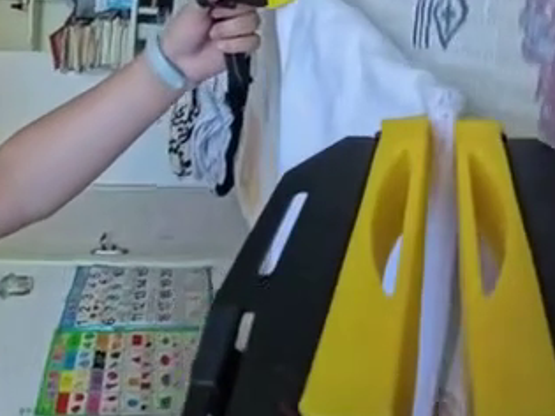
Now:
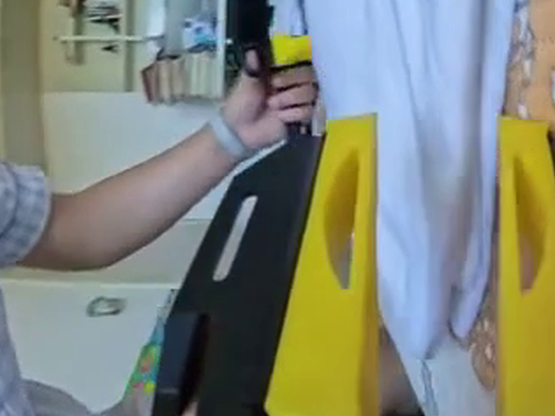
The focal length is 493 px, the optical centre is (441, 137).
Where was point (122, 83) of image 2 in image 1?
[29, 43]
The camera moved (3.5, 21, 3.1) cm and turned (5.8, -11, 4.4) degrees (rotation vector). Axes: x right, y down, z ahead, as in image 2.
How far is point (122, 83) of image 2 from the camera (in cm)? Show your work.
Same point in image 1: (29, 43)
Lens distortion: too large to triangulate
Estimated depth ≈ 270.8 cm
